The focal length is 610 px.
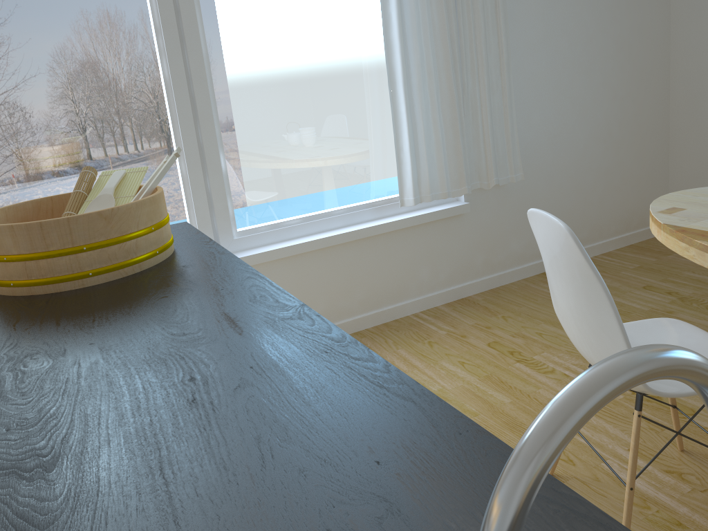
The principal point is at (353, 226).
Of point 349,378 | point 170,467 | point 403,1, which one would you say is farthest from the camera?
point 403,1

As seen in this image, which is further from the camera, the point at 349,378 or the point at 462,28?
the point at 462,28

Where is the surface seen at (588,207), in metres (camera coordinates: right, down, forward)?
(1.46, -0.12, 3.82)

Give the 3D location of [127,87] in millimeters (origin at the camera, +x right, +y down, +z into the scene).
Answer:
(-951, -586, 2571)

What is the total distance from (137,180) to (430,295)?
85.6 inches

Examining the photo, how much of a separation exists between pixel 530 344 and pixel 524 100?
1413 mm

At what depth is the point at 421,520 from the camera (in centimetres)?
46

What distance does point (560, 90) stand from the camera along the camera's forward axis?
3.56m

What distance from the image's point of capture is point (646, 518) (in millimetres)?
1702

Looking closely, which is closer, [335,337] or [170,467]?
[170,467]

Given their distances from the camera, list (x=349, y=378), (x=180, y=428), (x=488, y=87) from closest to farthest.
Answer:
1. (x=180, y=428)
2. (x=349, y=378)
3. (x=488, y=87)

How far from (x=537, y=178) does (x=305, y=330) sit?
3006 millimetres

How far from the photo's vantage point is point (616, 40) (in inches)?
146

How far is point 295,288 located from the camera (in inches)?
117

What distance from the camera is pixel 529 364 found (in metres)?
2.62

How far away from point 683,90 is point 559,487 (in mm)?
4088

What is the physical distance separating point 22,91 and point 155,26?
587 mm

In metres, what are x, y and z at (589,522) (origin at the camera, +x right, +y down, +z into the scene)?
(0.17, 0.21, 0.44)

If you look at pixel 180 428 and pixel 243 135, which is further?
pixel 243 135

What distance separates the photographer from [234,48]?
9.02 feet

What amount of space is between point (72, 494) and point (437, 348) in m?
2.44

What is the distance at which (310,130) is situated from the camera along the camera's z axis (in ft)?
9.78

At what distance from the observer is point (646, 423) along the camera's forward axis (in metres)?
2.13
